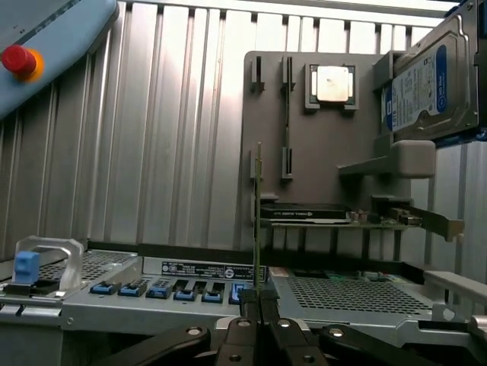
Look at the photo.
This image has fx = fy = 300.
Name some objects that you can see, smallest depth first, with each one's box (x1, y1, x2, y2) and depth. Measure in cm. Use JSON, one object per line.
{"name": "metal server chassis", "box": [0, 250, 487, 365], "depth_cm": 20.0}
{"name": "red emergency stop button", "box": [2, 45, 37, 77], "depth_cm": 31.0}
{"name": "gray plastic mounting board", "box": [240, 51, 410, 242], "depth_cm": 36.4}

